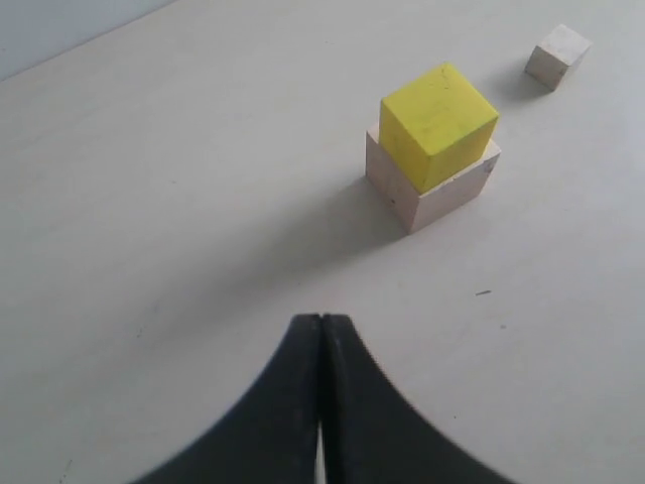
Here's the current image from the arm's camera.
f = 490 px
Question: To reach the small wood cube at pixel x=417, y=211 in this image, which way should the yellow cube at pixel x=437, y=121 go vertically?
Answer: down

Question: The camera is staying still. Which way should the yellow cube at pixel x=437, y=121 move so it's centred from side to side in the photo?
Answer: left

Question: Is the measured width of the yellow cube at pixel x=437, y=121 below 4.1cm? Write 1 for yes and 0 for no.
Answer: 0

